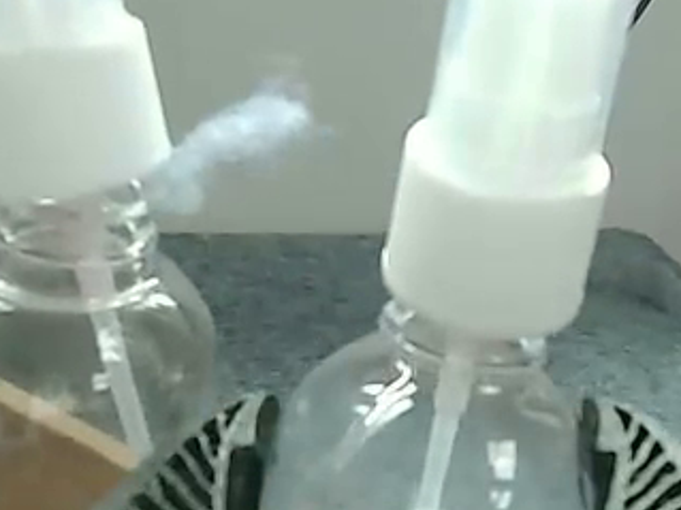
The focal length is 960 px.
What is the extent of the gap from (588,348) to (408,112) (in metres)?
0.124

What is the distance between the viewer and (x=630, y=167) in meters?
0.452

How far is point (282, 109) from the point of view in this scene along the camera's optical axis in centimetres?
37.7

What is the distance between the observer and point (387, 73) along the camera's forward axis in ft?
1.272

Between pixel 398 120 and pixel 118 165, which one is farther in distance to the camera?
pixel 398 120

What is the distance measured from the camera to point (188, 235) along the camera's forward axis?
0.384m

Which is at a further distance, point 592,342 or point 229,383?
point 592,342

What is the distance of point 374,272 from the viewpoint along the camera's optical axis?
38.4cm

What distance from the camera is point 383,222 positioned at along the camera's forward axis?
0.420 metres

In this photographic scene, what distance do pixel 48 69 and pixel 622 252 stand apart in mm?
377

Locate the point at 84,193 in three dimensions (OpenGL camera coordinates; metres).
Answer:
(-0.028, 0.007, -0.108)

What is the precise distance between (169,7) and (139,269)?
0.246m

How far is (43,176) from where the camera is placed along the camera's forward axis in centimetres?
10.7

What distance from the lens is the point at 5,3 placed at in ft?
0.335

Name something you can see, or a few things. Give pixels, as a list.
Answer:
- capped bottle [483,359]

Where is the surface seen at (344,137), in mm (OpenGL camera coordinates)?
(2, 48, -394)

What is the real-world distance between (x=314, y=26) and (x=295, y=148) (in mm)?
49
